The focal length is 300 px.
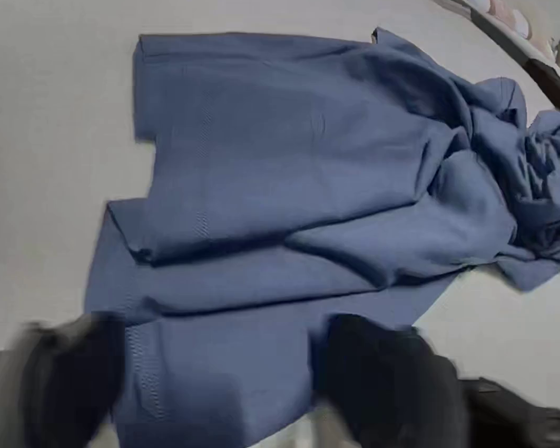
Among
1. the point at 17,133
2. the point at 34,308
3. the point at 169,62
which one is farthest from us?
the point at 169,62

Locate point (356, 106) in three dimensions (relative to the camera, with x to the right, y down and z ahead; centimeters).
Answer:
(6.2, -8.9, 21.8)

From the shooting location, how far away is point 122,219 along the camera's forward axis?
0.408 ft

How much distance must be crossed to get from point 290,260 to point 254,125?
91 mm

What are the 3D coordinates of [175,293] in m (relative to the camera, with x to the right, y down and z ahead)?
(-0.046, 0.032, 0.126)

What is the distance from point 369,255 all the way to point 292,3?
351mm

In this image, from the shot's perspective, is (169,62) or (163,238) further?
(169,62)

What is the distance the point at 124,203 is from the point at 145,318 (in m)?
0.055

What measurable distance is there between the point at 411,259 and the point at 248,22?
0.267 m

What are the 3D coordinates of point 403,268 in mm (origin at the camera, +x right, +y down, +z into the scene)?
(70, 26, 161)

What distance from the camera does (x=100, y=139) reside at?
14.5 centimetres

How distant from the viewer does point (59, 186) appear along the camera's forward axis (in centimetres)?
12.4

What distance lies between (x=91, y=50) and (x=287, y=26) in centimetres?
20.5

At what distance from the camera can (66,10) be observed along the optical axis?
0.699 ft

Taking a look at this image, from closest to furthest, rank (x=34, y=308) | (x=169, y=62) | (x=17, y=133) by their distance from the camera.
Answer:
(x=34, y=308)
(x=17, y=133)
(x=169, y=62)

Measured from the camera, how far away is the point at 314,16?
31.5cm

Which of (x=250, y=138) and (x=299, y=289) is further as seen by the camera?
(x=250, y=138)

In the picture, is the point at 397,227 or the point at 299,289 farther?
the point at 397,227

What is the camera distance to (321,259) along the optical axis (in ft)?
0.514

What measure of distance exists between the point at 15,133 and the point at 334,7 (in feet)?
1.419

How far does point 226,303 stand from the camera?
13.2 centimetres

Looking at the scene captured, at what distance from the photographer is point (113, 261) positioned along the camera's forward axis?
117 mm

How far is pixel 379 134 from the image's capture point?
208 mm
